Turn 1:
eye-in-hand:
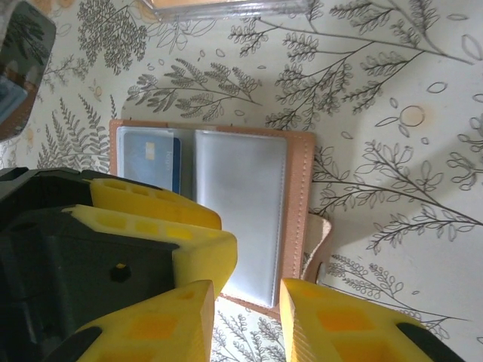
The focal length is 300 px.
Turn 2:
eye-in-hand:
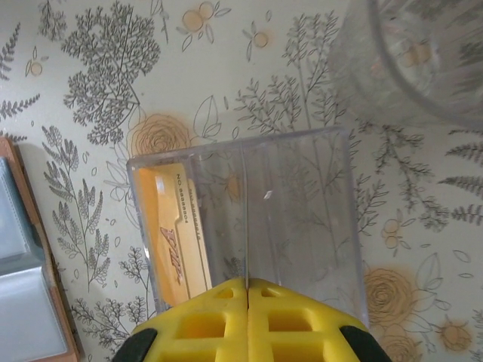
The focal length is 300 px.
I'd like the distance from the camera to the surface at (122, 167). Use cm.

18.7

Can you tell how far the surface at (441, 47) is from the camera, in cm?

16.6

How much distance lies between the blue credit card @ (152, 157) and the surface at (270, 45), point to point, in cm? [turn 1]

10.0

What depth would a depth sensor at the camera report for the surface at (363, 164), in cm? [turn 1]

13.7

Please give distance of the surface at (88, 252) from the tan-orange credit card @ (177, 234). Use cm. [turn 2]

8.1

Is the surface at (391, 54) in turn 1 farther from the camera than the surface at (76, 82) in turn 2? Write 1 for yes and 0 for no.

0

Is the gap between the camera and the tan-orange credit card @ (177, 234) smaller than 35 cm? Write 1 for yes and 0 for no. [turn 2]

1

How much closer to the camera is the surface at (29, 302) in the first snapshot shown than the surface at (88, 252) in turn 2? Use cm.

11.0

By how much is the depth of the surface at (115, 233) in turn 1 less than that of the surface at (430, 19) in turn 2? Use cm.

7.5

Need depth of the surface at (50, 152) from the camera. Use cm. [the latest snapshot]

18.7

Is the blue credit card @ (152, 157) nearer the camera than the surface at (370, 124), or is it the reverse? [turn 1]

surface at (370, 124)

